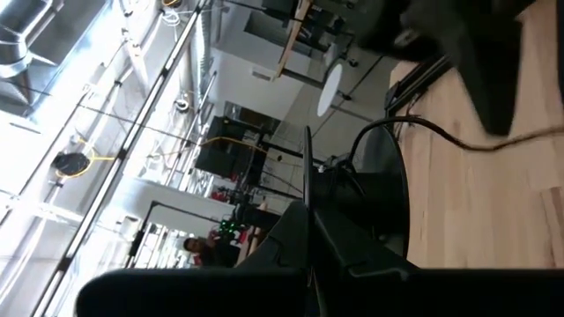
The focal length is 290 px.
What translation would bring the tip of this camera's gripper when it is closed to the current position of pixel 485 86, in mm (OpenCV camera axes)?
(78, -52, 14)

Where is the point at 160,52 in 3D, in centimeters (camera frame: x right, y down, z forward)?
(-173.5, -153.1, 398.3)

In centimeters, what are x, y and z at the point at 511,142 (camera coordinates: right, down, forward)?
(33.3, -2.8, 41.4)

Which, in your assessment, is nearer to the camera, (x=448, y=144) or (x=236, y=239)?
(x=448, y=144)

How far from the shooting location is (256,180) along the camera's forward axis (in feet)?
9.701

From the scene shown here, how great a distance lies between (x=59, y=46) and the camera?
2.576 m

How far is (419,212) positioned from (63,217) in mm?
3949

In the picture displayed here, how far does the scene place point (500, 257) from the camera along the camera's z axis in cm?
37.4

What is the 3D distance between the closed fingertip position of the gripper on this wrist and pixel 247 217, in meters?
1.860

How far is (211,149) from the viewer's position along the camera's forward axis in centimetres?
278.4

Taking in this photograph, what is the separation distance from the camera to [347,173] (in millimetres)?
131

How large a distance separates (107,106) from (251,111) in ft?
7.797

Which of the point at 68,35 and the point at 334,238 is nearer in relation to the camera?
the point at 334,238

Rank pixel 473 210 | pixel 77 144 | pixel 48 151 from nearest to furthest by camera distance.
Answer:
1. pixel 473 210
2. pixel 48 151
3. pixel 77 144

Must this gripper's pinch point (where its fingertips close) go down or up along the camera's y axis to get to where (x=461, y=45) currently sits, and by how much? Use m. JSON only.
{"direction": "up", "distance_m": 0.074}

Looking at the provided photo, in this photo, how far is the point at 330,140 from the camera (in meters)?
3.603

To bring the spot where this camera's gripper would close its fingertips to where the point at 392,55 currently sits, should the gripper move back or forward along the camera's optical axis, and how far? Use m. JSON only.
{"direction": "forward", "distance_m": 0.093}

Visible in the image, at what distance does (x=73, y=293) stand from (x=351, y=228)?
4.283 m

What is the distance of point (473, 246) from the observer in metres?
0.418

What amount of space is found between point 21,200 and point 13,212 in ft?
0.628

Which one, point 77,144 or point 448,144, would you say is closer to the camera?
point 448,144

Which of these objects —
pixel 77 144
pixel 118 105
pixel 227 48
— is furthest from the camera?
pixel 227 48

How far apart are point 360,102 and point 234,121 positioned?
140.1 centimetres

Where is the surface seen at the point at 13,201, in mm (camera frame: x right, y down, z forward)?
(-2655, 392, 2770)

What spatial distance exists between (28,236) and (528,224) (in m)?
4.320

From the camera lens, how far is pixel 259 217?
6.375ft

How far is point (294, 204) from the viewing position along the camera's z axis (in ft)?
0.309
